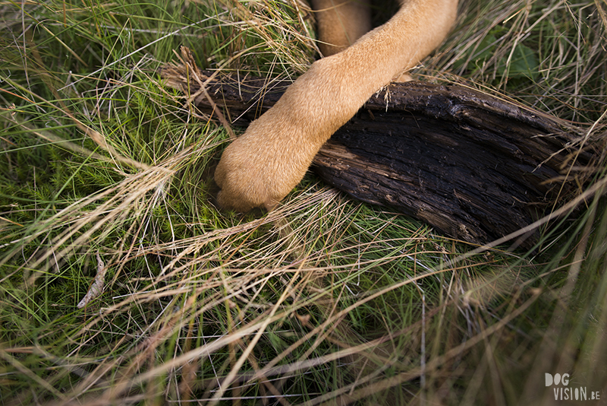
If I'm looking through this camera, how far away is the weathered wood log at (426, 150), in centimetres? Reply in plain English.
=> From the viewpoint of this photo, the weathered wood log at (426, 150) is 32.6 cm away.
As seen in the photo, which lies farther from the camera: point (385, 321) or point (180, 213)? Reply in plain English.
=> Comparing point (180, 213) and point (385, 321), the more distant object is point (180, 213).
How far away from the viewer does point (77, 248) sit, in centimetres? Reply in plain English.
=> The camera sees point (77, 248) at a depth of 30.0 cm.
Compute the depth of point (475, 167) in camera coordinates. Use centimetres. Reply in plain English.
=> The distance between the camera and point (475, 167) comes out to 31.2 cm.
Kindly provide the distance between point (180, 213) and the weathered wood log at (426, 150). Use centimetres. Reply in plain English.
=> The distance separating point (180, 213) and the weathered wood log at (426, 150) is roughly 23.3 cm.
